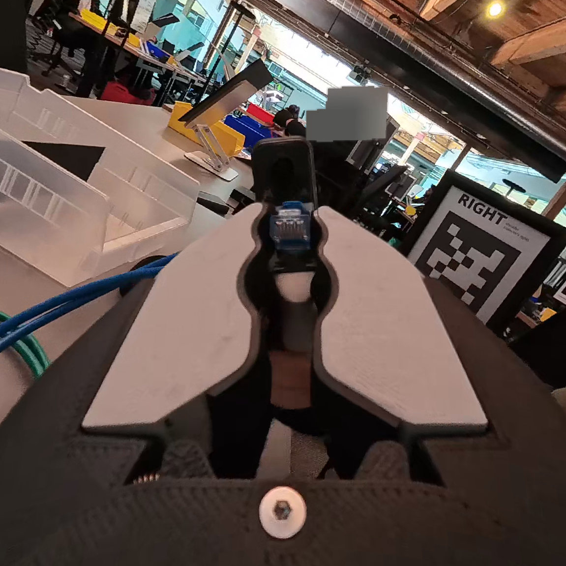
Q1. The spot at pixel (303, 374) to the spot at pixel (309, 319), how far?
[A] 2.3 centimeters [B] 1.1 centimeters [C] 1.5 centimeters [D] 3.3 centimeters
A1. D

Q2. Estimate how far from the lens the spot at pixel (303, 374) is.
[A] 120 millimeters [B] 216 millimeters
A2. B

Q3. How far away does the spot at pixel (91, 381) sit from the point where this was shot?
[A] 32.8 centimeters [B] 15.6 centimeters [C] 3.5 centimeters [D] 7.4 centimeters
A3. D

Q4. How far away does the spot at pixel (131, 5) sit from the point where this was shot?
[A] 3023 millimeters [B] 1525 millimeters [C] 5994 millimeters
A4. A

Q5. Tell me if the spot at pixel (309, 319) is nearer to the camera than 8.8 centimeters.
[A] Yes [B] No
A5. B

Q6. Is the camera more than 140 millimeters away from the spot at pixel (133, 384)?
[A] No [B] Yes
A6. A

